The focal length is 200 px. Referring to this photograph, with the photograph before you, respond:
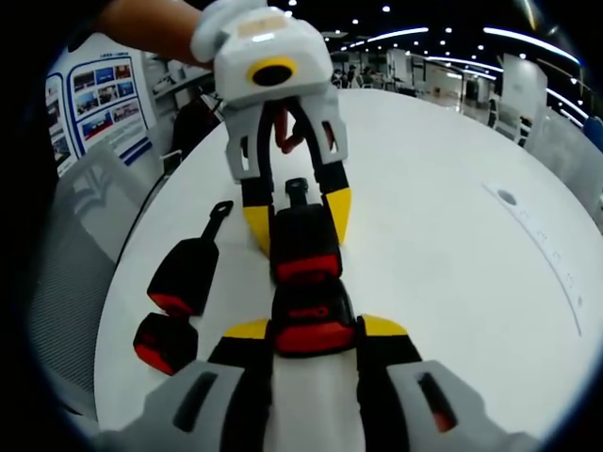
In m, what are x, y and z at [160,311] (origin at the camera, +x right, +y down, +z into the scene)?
(-0.143, 0.078, 0.141)

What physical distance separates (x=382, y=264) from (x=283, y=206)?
0.419 ft

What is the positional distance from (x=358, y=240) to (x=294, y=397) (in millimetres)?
140

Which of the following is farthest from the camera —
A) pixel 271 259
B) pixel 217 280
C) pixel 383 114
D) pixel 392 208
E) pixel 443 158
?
pixel 383 114

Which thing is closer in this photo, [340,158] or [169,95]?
[340,158]

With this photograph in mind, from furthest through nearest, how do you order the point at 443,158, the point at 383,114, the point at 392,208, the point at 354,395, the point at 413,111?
1. the point at 413,111
2. the point at 383,114
3. the point at 443,158
4. the point at 392,208
5. the point at 354,395

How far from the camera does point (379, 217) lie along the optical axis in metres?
0.195

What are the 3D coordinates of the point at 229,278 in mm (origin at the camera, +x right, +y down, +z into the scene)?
(-70, 42, 164)

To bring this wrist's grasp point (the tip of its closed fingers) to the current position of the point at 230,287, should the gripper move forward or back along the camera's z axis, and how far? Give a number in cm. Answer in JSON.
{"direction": "forward", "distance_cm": 3.1}

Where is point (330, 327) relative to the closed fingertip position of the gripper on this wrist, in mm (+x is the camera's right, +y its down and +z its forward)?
(8, -8, -24)

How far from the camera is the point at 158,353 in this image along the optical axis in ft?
0.281

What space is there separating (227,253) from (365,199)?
0.160 m

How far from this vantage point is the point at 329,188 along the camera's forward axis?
0.504 feet

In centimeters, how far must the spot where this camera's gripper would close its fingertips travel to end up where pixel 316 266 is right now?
3.9

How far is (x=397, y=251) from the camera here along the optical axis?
0.163 meters

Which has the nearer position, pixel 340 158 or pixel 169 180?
pixel 340 158

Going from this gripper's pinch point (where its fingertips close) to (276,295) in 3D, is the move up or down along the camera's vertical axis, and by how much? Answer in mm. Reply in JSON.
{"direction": "up", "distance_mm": 19}

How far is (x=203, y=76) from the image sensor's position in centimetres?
158.5

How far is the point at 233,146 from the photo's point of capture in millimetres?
138

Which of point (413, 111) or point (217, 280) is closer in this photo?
point (217, 280)

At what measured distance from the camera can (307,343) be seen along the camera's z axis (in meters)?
0.100

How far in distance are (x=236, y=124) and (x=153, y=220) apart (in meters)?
0.248

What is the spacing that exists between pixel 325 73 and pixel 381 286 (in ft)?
0.498

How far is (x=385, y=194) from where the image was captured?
0.222 m

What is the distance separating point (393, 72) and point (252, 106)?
21.113ft

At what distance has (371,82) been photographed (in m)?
4.198

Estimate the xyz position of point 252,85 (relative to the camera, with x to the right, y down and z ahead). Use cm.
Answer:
(-3.3, -8.5, 9.0)
